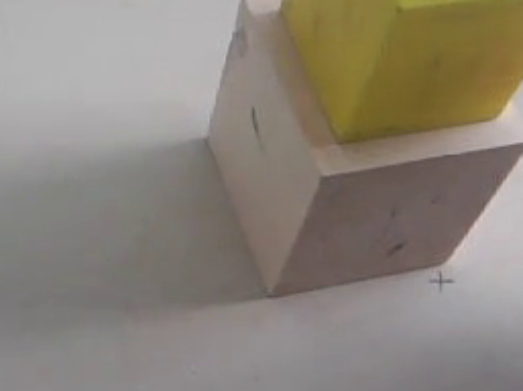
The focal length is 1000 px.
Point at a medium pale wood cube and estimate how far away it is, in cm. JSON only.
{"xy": [330, 210], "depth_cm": 33.5}
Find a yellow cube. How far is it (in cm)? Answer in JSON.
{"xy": [403, 58], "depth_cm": 29.5}
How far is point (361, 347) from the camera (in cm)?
37.4
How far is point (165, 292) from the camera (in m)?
0.372
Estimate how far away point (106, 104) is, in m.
0.416
